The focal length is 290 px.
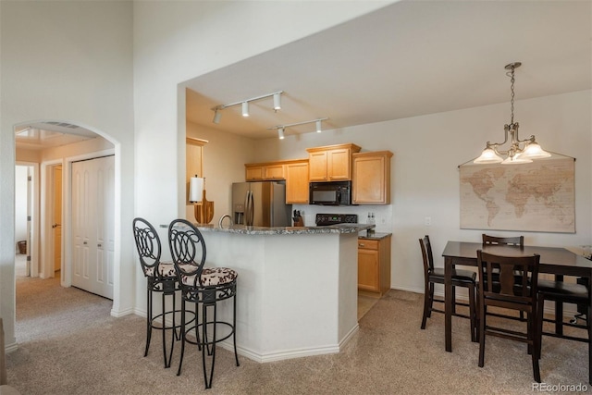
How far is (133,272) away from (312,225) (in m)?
3.01

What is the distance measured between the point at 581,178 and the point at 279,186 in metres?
4.23

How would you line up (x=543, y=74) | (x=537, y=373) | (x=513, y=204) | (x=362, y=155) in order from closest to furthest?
(x=537, y=373) < (x=543, y=74) < (x=513, y=204) < (x=362, y=155)

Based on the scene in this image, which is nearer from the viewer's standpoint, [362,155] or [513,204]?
[513,204]

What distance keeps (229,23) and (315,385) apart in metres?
3.23

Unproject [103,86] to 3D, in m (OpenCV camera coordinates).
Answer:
(-2.26, -1.30, 3.40)

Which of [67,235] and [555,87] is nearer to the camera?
[555,87]

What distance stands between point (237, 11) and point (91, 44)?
6.10 ft

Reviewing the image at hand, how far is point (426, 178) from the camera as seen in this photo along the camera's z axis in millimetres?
4430

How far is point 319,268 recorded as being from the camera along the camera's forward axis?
263cm

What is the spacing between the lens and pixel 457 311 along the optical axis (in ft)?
12.2

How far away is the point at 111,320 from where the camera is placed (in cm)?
338

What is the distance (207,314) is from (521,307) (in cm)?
275

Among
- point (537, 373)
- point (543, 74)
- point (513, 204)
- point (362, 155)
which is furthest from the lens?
point (362, 155)

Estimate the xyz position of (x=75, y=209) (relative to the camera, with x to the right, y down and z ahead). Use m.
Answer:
(-3.57, 0.19, 4.70)

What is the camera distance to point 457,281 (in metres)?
2.90

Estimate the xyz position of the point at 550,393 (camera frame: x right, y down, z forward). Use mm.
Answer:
(1862, 1433, 2119)

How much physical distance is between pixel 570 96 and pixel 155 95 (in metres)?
5.02

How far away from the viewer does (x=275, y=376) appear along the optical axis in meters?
2.28

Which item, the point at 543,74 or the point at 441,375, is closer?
the point at 441,375

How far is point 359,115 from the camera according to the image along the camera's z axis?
4406 millimetres

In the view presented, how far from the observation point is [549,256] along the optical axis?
9.02ft

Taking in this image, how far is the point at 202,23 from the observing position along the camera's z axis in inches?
118
